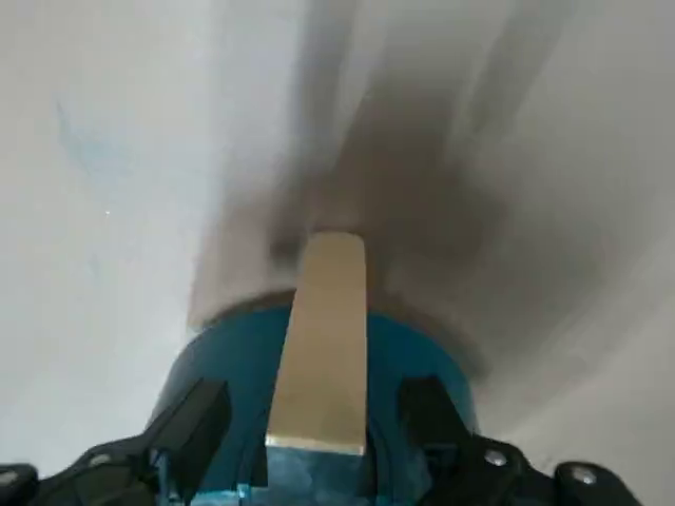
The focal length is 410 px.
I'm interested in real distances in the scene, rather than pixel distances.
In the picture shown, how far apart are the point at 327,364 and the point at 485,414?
9.58 inches

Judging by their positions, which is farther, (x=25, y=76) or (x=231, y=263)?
(x=231, y=263)

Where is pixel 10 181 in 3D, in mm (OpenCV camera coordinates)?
(-182, -42, 223)

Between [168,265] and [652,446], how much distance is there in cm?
42.2

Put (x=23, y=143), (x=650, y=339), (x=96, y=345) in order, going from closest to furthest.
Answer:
(x=23, y=143), (x=650, y=339), (x=96, y=345)

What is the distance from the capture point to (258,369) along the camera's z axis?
20.7 cm

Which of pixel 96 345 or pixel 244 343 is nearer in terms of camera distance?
pixel 244 343

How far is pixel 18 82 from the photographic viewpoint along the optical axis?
0.190m

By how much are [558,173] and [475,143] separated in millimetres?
47

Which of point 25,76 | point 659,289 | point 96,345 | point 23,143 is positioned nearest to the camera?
point 25,76

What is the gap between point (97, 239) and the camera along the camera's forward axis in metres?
0.244

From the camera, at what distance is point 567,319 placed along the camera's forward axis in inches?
10.43

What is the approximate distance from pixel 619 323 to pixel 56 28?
348mm

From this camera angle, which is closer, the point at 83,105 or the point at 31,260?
the point at 83,105

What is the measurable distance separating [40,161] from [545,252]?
0.925 feet

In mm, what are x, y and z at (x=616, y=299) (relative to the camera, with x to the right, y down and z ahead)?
(172, 27, 253)

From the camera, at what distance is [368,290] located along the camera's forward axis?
0.258 meters

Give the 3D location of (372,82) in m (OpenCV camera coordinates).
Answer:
(0.014, -0.078, 0.182)

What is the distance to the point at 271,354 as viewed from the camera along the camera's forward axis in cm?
21.4

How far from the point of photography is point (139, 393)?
34.3cm

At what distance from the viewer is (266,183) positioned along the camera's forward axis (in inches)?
8.50

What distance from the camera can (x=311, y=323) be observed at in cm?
16.4

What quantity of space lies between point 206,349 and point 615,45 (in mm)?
244
